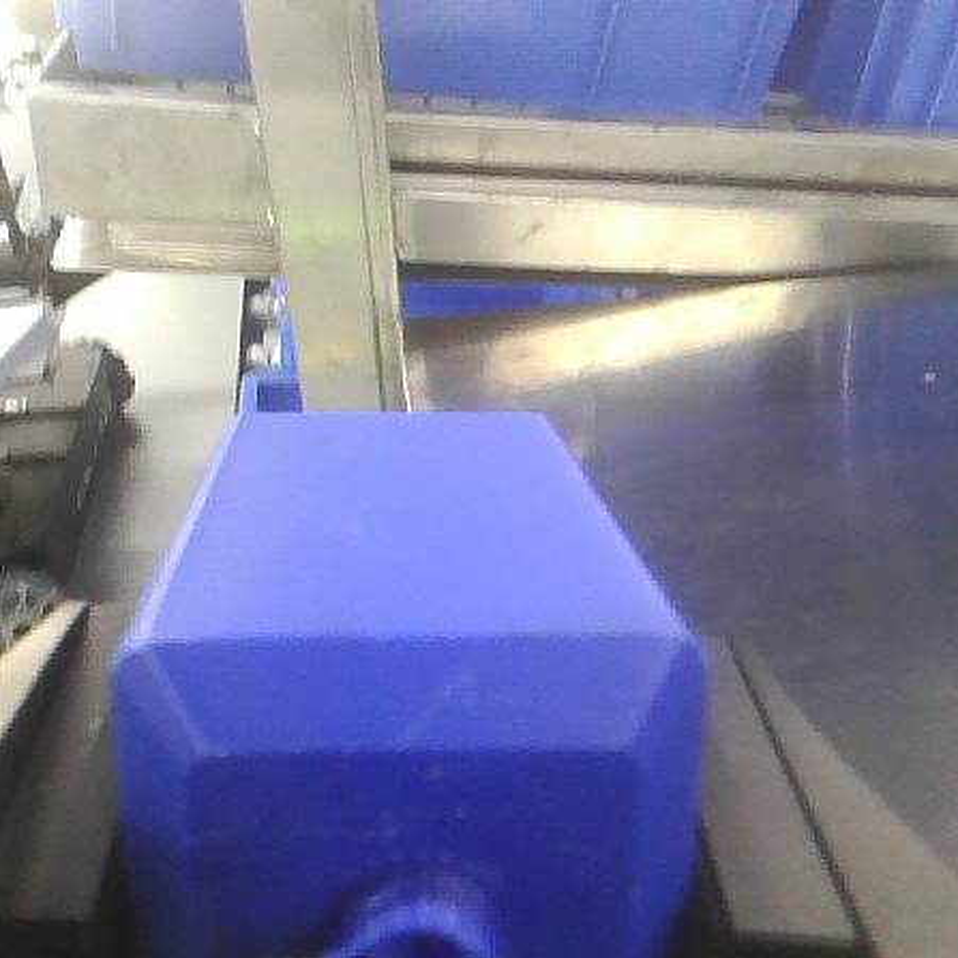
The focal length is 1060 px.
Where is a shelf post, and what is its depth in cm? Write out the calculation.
Location: (322, 215)
Endpoints: (273, 210), (393, 198)
Apparent size = √((393 − 273)² + (210 − 198)²) = 121 px
Physical size ≈ 6.3 cm
Depth = focal length × physical size ÷ apparent size = 1060 × 6.3 ÷ 121 = 55.2 cm
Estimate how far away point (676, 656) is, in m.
0.07
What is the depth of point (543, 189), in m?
0.59
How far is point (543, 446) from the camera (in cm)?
12.3
